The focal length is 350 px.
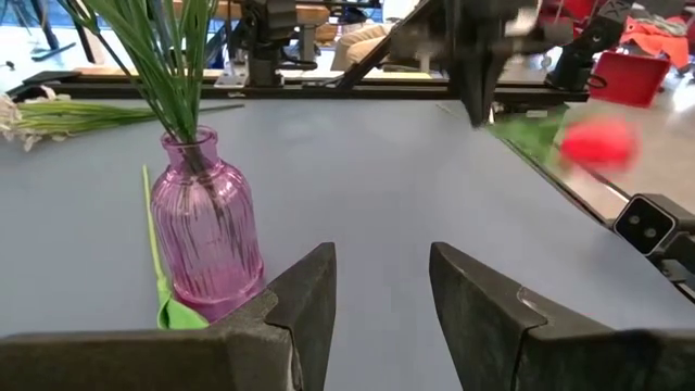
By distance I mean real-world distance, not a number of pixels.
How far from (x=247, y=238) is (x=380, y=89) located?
0.487 meters

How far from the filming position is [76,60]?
10.142 feet

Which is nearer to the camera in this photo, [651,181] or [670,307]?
[670,307]

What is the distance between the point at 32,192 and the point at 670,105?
15.877 ft

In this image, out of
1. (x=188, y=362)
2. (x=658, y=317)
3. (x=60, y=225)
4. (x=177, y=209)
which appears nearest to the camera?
(x=188, y=362)

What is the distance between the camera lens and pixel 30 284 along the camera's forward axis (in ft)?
0.875

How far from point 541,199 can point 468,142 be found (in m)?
0.151

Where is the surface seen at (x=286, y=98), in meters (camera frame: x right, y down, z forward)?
(-0.115, -0.180, 0.627)

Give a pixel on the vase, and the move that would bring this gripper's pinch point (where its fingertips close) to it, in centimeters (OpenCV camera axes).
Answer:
(205, 235), offset (-9.7, 0.3, 10.0)

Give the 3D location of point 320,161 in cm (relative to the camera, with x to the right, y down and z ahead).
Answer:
(-3.8, -4.8, 44.9)

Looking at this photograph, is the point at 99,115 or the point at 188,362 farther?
the point at 99,115

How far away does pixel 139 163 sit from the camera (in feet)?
1.369

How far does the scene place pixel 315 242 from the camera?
0.326m

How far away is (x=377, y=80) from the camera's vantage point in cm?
68.7

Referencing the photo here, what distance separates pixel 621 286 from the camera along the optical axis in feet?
0.999

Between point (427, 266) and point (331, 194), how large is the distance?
0.445ft

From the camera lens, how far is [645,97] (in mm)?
3390

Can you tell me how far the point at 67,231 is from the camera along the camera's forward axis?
12.40 inches
